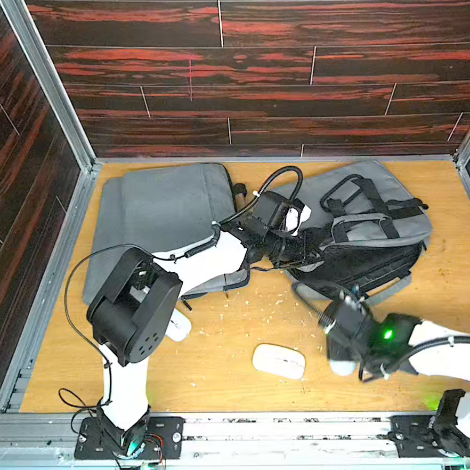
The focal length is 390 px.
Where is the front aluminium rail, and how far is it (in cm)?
(363, 440), 76.3 cm
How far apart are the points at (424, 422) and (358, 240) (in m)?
0.379
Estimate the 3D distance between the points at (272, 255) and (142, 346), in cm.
34.4
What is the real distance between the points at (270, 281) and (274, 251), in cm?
21.0
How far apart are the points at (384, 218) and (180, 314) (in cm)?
53.3
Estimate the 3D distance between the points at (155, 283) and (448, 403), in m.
0.544
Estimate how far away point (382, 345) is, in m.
0.595
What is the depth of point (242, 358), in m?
0.846
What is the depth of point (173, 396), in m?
0.811
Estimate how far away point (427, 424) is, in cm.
75.6
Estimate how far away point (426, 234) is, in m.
0.949
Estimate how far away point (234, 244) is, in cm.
65.5
